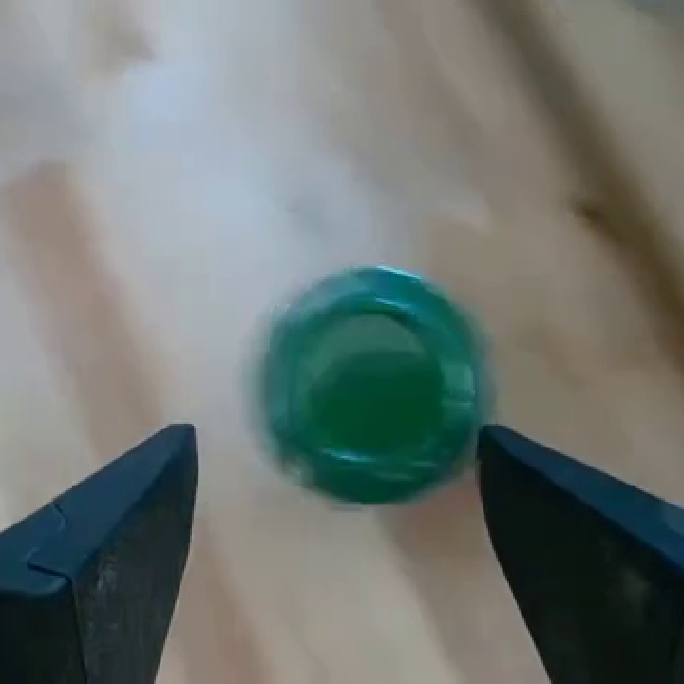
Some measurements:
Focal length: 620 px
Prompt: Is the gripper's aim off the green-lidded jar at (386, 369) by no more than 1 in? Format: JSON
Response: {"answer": true}

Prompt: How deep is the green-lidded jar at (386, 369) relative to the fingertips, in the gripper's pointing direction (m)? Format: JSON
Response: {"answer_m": 0.017}

